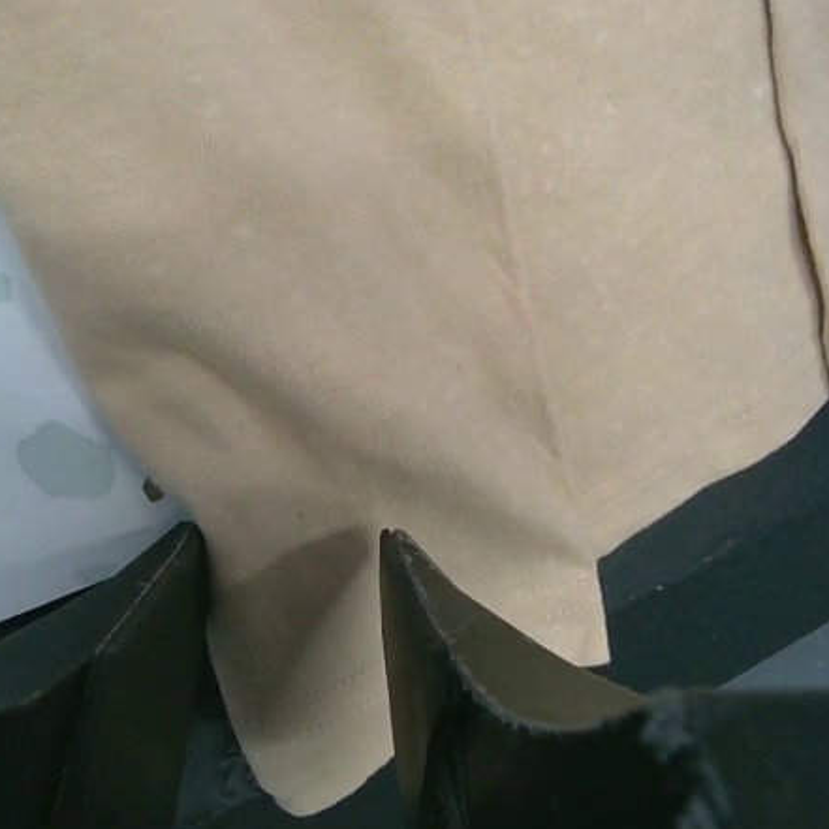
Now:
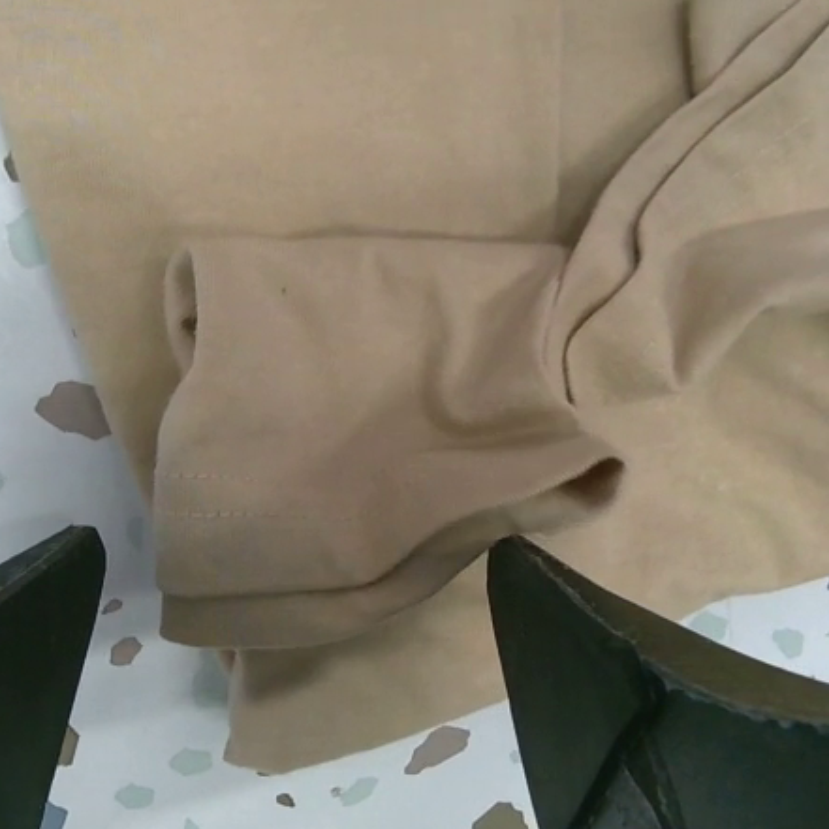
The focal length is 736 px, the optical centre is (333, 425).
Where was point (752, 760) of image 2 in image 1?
on the gripper
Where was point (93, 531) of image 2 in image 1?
on the gripper
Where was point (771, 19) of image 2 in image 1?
out of view
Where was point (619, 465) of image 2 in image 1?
moved
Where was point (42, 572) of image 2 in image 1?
on the gripper
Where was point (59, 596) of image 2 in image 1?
on the gripper
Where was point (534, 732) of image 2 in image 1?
on the gripper
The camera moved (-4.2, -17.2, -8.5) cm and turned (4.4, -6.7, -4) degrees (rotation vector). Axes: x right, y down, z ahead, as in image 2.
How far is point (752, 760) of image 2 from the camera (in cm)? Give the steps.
Match in image 1: it moves with the camera, so can't triangulate
Estimated depth ≈ 5.8 cm
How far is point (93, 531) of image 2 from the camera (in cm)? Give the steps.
Match in image 1: it moves with the camera, so can't triangulate
Estimated depth ≈ 14.3 cm
